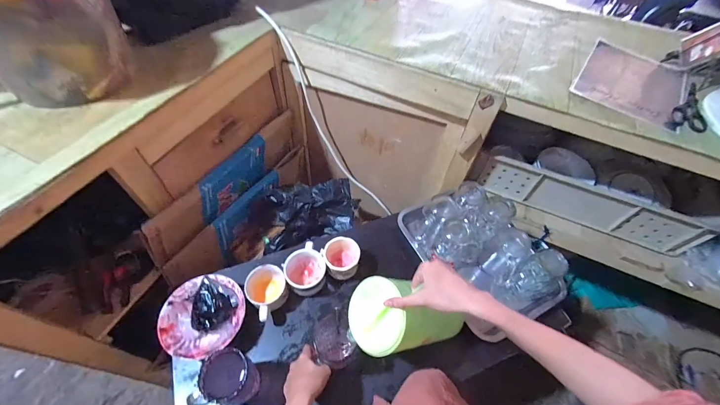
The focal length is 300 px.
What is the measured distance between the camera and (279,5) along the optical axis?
81.7cm

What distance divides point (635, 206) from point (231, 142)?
3.312 ft

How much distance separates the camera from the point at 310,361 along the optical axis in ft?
1.641

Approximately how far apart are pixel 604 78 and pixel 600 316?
0.985 m

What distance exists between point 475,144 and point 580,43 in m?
0.389

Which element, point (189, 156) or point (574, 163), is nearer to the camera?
point (189, 156)

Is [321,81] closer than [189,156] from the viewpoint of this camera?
No

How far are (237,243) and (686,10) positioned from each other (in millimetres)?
2558

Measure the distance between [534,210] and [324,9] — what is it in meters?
0.817

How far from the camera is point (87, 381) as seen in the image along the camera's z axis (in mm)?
1091

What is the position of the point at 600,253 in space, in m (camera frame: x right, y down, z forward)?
(0.648, 0.138, 0.819)

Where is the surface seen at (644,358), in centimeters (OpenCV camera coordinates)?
(105.7, 58.0, 112.9)

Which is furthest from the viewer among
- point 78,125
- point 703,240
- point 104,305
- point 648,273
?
point 648,273

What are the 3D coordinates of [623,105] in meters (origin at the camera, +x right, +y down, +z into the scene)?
(0.546, -0.200, 0.628)

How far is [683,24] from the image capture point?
1705 mm

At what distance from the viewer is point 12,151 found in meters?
0.479

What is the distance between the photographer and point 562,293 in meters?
0.675

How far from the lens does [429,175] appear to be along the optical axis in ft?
3.002

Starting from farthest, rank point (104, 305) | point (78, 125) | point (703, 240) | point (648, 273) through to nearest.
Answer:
1. point (648, 273)
2. point (703, 240)
3. point (104, 305)
4. point (78, 125)

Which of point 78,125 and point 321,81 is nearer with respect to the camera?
point 78,125

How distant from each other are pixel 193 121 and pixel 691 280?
127.0cm

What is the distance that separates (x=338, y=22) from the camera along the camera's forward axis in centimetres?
78.0

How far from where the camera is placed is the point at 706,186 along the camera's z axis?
82.5 centimetres
